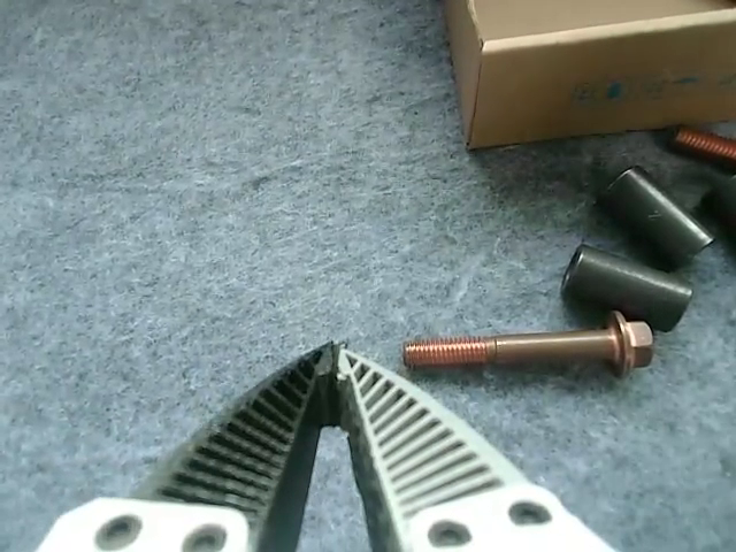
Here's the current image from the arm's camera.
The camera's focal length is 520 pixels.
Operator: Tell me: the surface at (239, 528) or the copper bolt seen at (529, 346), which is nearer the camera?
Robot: The surface at (239, 528), it seems.
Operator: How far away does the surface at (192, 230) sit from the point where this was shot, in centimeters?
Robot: The depth is 20 centimeters.
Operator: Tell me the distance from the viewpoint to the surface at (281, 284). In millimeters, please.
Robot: 189 millimeters, roughly.
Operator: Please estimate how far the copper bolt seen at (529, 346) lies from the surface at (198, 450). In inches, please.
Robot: I'd say 4 inches.
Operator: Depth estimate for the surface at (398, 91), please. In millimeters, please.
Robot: 212 millimeters, roughly.
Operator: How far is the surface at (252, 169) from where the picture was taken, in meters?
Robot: Close to 0.21 meters.
